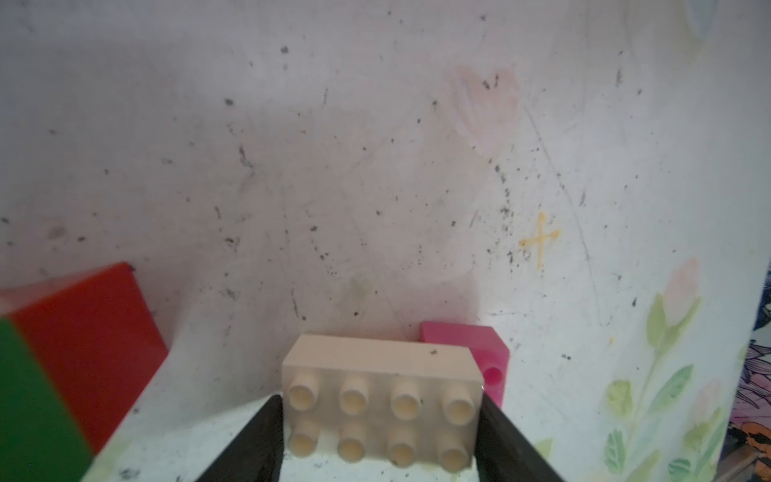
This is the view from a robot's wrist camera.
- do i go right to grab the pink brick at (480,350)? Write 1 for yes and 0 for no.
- 1
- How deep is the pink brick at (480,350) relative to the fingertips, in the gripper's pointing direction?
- roughly 1.9 cm
